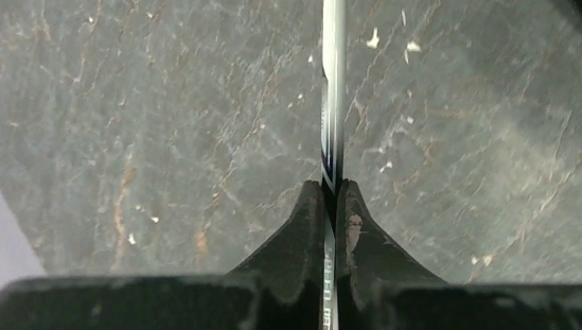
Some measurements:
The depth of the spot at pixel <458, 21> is 23.2 centimetres.
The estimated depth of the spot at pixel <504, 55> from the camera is 22.3 centimetres.
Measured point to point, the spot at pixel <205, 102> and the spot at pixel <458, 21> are 20.1 centimetres apart.
